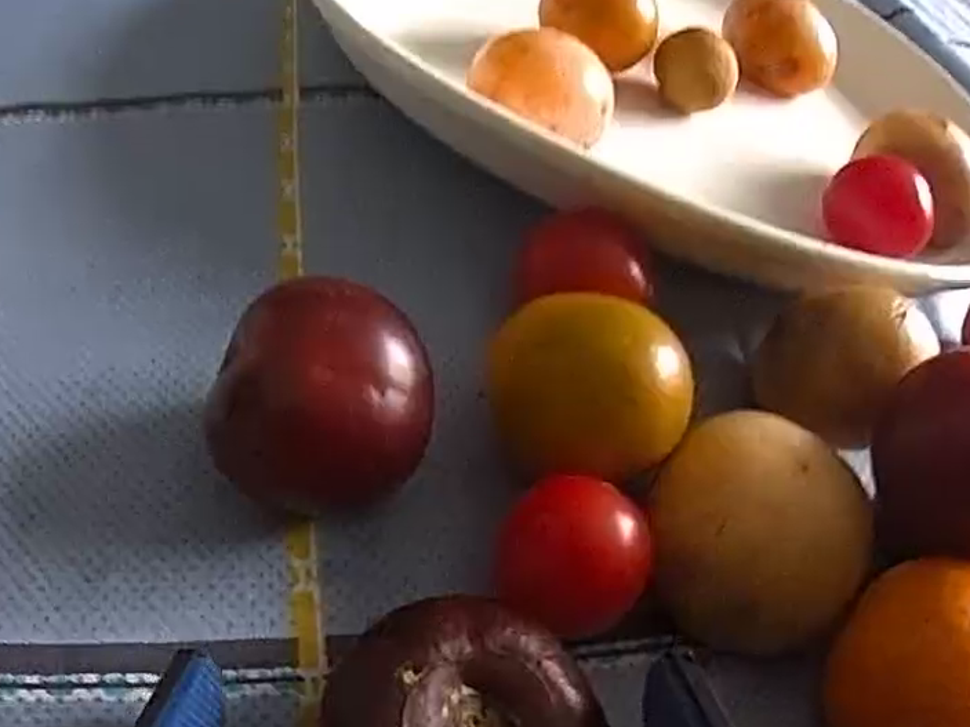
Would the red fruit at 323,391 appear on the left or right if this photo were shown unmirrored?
left
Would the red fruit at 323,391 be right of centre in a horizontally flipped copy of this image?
yes
